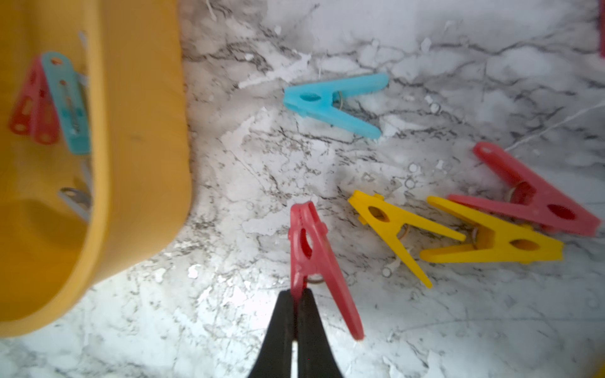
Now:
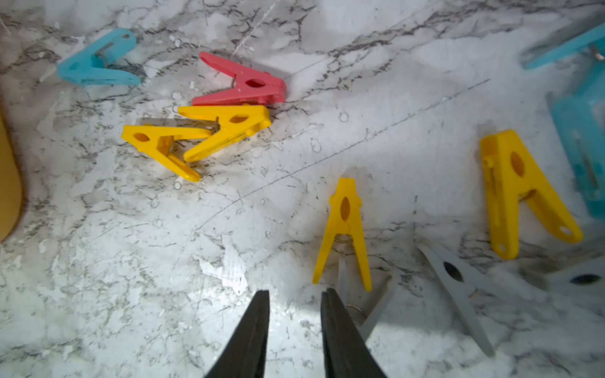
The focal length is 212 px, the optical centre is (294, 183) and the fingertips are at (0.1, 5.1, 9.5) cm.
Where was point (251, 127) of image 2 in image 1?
[535, 259]
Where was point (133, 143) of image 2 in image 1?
[364, 215]
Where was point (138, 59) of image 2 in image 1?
[375, 107]
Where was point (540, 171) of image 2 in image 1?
out of view
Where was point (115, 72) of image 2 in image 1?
[356, 121]
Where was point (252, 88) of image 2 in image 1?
[554, 215]
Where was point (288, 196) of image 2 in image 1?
[534, 343]
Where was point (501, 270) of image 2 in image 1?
out of view
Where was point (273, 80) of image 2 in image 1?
[584, 216]
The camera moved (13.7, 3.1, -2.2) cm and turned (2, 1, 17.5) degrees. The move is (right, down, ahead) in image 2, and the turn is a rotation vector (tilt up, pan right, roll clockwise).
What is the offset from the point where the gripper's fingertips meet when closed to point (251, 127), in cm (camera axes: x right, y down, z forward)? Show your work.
Match in image 1: (535, 259)
Lens distortion: small
Without the rotation = (535, 259) rotated by (-2, -1, -17.5) degrees = (541, 191)
Shift in x = 541 − 251 = 290 px
Pixels from centre = 541 − 294 = 247 px
Depth = (focal length × move right − pixels from centre × move ahead) ÷ shift = (212 × 13.7 − 247 × (-2.2)) ÷ 290 = (2904.4 − (-543.4)) ÷ 290 = 3447.8 ÷ 290 = 11.9 cm
Right of the camera = (x − centre x) × depth ÷ focal length = (251 − 294) × 11.9 ÷ 212 = -2.4 cm
Down from the camera = (y − centre y) × depth ÷ focal length = (127 − 183) × 11.9 ÷ 212 = -3.1 cm
From the fingertips = (right, down, depth) − fingertips = (-2.4, -3.1, 11.9) − (0.1, 5.1, 9.5) = (-2.5, -8.2, 2.4) cm
Between the fingers? no
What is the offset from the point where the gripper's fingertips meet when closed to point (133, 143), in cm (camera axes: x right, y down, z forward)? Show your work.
Match in image 1: (364, 215)
Lens distortion: small
Without the rotation = (364, 215) rotated by (-2, -1, -17.5) degrees = (368, 200)
Shift in x = 368 − 133 = 235 px
Pixels from centre = 368 − 294 = 74 px
Depth = (focal length × move right − pixels from centre × move ahead) ÷ shift = (212 × 13.7 − 74 × (-2.2)) ÷ 235 = (2904.4 − (-162.8)) ÷ 235 = 3067.2 ÷ 235 = 13.1 cm
Right of the camera ≈ -10.0 cm
Down from the camera ≈ -2.3 cm
From the fingertips = (right, down, depth) − fingertips = (-10.0, -2.3, 13.1) − (0.1, 5.1, 9.5) = (-10.1, -7.4, 3.6) cm
Between the fingers? no
